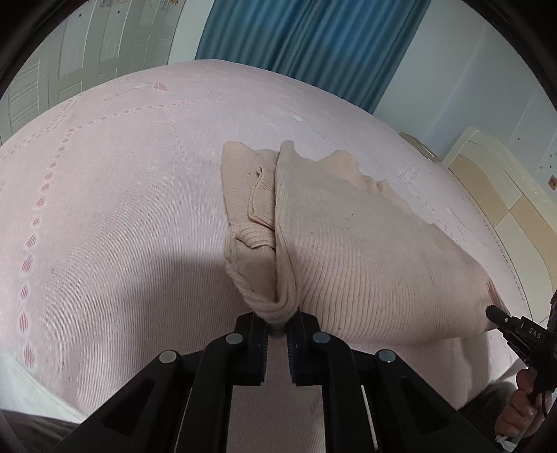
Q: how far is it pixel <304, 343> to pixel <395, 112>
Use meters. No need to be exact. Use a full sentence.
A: The segment joining pixel <304, 343> and pixel <395, 112> has a length of 2.48 meters.
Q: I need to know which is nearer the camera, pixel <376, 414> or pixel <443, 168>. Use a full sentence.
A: Of pixel <376, 414> and pixel <443, 168>, the one in front from the camera's view is pixel <376, 414>.
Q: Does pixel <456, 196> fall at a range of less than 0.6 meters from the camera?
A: No
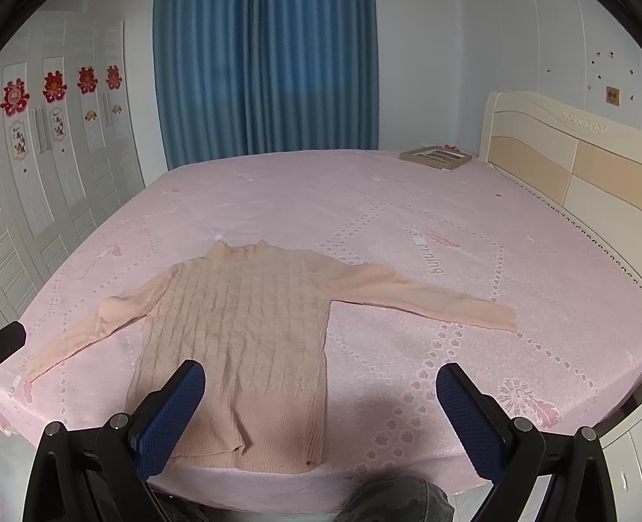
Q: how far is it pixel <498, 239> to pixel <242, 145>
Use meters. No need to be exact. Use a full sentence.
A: The segment joining pixel <498, 239> and pixel <242, 145> has a length of 2.11 meters.
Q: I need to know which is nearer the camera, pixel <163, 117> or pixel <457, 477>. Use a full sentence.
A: Of pixel <163, 117> and pixel <457, 477>, the one in front from the camera's view is pixel <457, 477>.
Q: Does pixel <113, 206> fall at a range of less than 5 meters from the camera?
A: Yes
